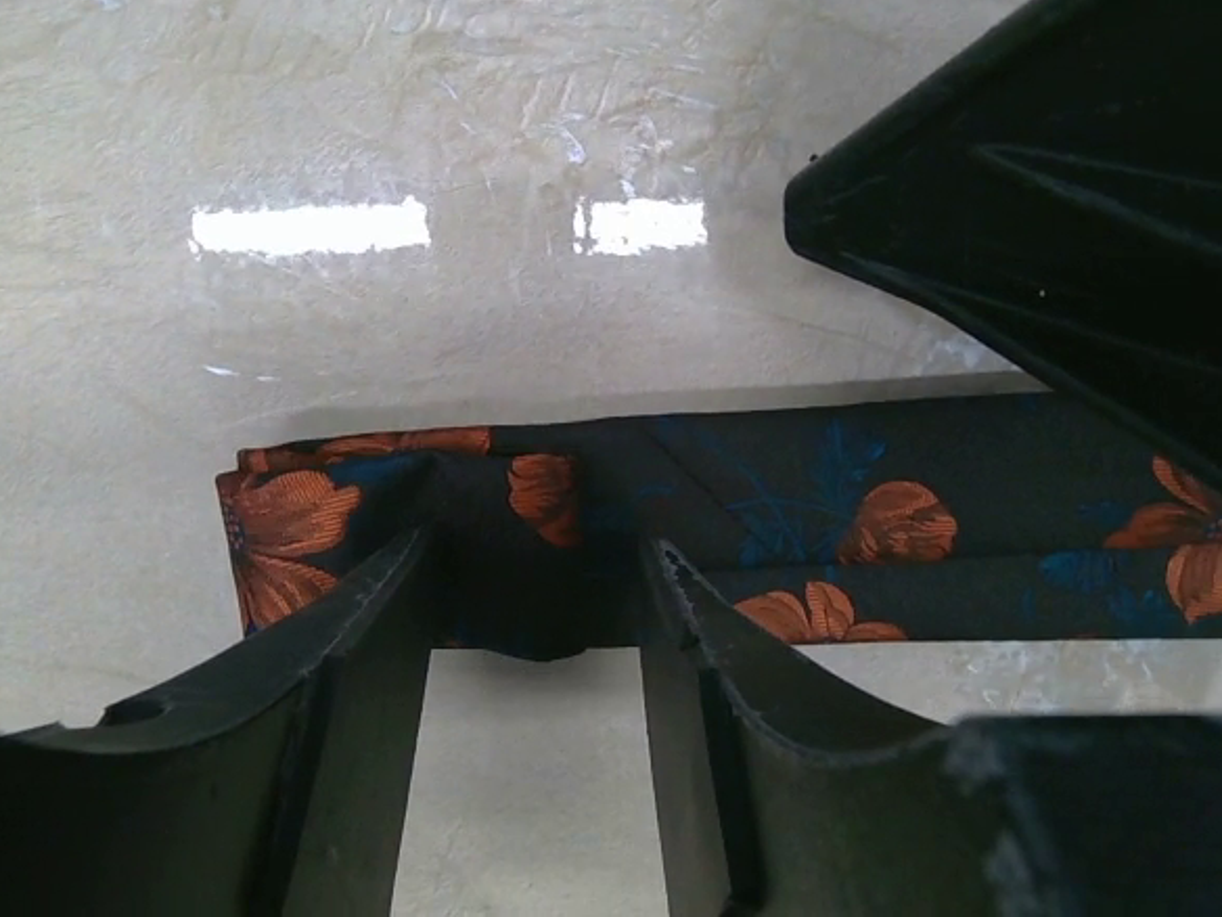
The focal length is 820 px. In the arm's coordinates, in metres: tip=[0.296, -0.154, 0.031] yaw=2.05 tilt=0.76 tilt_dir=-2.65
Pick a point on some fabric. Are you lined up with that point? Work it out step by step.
Fabric: pixel (974, 518)
Spot straight below the gripper: (535, 556)
Gap right in the picture ≈ 0.090 m
Gap up in the picture ≈ 0.003 m
Picture right, in the arm's axes = (cos(yaw), sin(yaw)) = (cos(2.05), sin(2.05)) = (-0.461, 0.887)
Picture up, in the arm's axes = (-sin(yaw), cos(yaw)) = (-0.887, -0.461)
Move = gap right × picture right + gap up × picture up = 0.090 × (-0.461, 0.887) + 0.003 × (-0.887, -0.461) = (-0.044, 0.078) m
Goal = tip + move = (0.296, -0.154) + (-0.044, 0.078) = (0.252, -0.076) m
Distance to move = √((-0.044)² + 0.078²) = 0.090 m
Lined up (within 0.02 m)? 0.090 ≥ 0.02, so no
